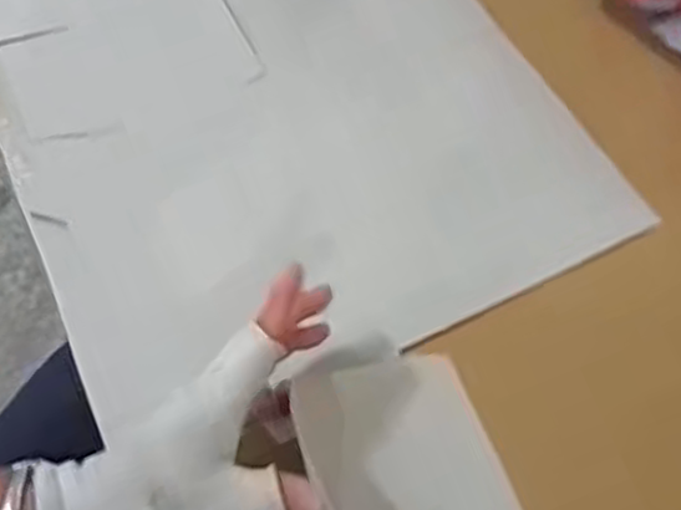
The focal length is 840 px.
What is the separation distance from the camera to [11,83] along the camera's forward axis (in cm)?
63.0

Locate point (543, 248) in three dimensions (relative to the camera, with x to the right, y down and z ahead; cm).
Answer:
(13.5, -0.5, 54.6)

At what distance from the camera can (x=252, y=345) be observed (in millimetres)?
439

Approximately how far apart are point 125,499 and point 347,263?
0.206 metres

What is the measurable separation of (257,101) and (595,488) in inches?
13.77

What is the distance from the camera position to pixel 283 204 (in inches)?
22.28

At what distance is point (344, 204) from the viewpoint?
0.563 meters

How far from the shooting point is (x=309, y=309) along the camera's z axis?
1.570 feet

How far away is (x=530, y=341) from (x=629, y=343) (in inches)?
2.49

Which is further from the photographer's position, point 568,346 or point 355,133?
point 355,133

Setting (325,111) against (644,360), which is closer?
(644,360)

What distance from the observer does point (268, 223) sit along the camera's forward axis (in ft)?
1.842

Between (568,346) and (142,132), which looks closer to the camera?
(568,346)

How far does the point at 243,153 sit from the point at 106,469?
9.93 inches

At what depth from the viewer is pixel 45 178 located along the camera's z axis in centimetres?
57.9

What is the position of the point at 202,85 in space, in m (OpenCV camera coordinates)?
(-0.100, -0.126, 0.626)

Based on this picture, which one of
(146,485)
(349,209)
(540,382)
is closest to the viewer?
(146,485)

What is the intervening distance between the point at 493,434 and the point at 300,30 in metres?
0.358

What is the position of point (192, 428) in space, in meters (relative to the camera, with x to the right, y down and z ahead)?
(-0.068, 0.081, 0.412)

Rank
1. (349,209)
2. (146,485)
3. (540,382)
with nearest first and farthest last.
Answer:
(146,485)
(540,382)
(349,209)

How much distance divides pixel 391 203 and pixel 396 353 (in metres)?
0.109

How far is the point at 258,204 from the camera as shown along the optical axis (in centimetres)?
57.0

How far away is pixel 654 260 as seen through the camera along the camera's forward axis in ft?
1.762
